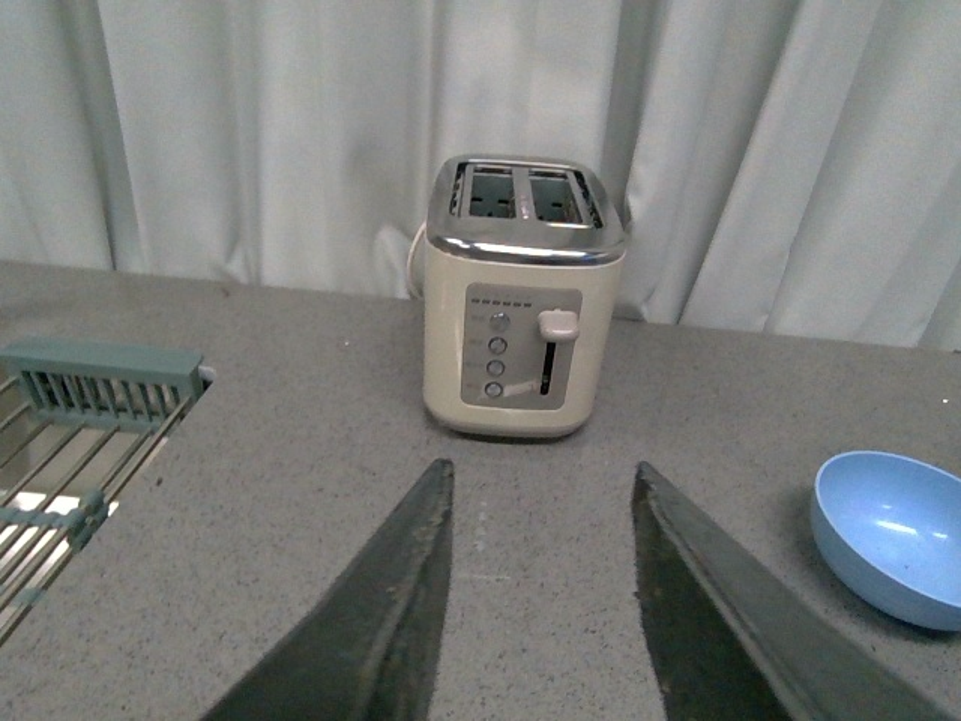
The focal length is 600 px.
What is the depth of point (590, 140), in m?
0.609
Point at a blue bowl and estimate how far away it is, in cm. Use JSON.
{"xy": [886, 509], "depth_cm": 45.9}
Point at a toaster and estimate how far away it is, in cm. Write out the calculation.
Position in the image: (505, 248)
Endpoints: (423, 289), (613, 305)
Size in pixels = √((613 - 423)² + (305 - 289)²) = 191 px
Real size ≈ 14.3 cm
Distance = focal length · real size / size in pixels = 600 · 14.3 / 191 = 44.9 cm
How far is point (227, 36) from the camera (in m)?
0.611
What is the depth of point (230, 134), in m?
0.667
